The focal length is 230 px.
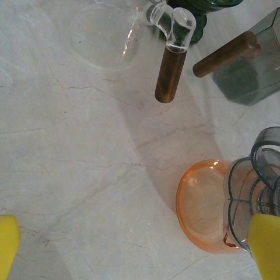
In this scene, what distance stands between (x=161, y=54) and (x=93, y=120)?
5.26 inches

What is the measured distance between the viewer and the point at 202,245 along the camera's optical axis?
258 millimetres

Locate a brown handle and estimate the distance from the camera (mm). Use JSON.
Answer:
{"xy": [170, 76], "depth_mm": 223}

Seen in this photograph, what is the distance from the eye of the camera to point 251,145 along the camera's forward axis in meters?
0.326

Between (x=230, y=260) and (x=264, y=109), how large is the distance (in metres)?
0.221

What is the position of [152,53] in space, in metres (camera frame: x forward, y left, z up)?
(0.300, -0.016, 0.113)

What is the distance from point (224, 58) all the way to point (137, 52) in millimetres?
106

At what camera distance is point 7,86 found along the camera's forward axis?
0.734 feet

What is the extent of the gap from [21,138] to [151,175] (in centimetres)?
14.1

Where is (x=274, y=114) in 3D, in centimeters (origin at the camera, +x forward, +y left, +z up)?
(35.8, -20.7, 3.9)

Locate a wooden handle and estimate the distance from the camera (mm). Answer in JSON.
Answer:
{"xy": [225, 53], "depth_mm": 252}

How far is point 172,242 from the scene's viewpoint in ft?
0.822

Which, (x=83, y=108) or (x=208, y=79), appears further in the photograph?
(x=208, y=79)

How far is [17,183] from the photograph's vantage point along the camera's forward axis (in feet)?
0.683

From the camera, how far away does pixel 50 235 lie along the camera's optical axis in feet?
0.683

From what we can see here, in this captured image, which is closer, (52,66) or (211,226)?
(52,66)

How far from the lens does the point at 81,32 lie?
0.880 feet

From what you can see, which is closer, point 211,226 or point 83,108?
point 83,108

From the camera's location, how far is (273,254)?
8.0 cm
